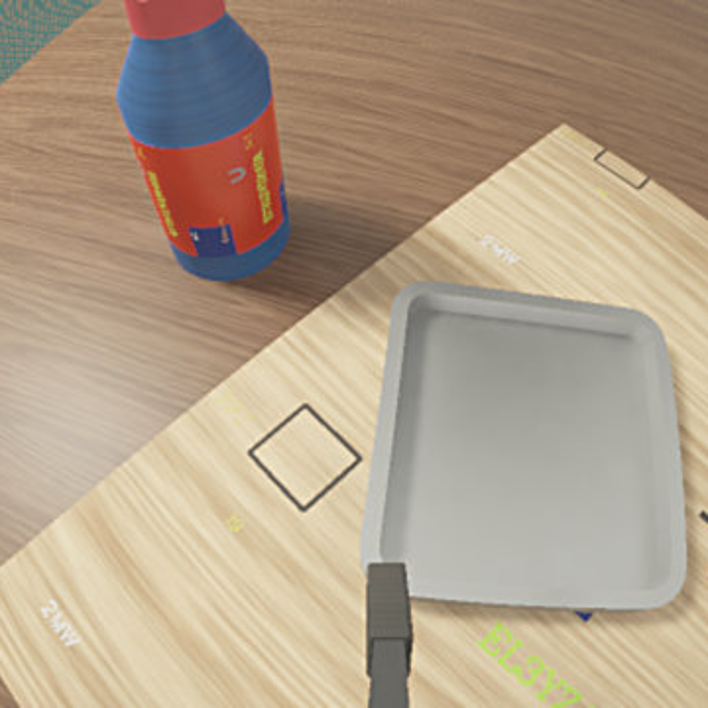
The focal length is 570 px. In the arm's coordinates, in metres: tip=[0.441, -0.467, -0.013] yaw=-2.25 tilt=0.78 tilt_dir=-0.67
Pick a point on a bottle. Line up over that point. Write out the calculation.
Bottle: at (205, 136)
Going straight down, the gripper lands at: (494, 608)
Gap right in the picture: about -0.091 m
Gap up in the picture: about 0.124 m
Picture right, in the arm's axes = (cos(yaw), sin(yaw)) = (cos(-2.25), sin(-2.25)) = (-0.628, -0.778)
Picture up, in the arm's axes = (-sin(yaw), cos(yaw)) = (0.778, -0.628)
Move = gap right * picture right + gap up * picture up = -0.091 * (-0.628, -0.778) + 0.124 * (0.778, -0.628) = (0.154, -0.007) m
New position = tip + move = (0.441, -0.467) + (0.154, -0.007) = (0.595, -0.474) m
Length of the move = sqrt(0.154^2 + (-0.007)^2) = 0.154 m
Lined up before moving (within 0.02 m)? 0.154 >= 0.02, so no
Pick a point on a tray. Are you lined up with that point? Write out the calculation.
Tray: at (526, 453)
Going straight down, the gripper lands at: (494, 608)
Gap right in the picture: about 0.013 m
Gap up in the picture: about 0.051 m
Picture right, in the arm's axes = (cos(yaw), sin(yaw)) = (cos(-2.25), sin(-2.25)) = (-0.628, -0.778)
Picture up, in the arm's axes = (-sin(yaw), cos(yaw)) = (0.778, -0.628)
Move = gap right * picture right + gap up * picture up = 0.013 * (-0.628, -0.778) + 0.051 * (0.778, -0.628) = (0.032, -0.042) m
New position = tip + move = (0.441, -0.467) + (0.032, -0.042) = (0.473, -0.509) m
Length of the move = sqrt(0.032^2 + (-0.042)^2) = 0.053 m
Lined up (within 0.02 m)? 0.053 >= 0.02, so no
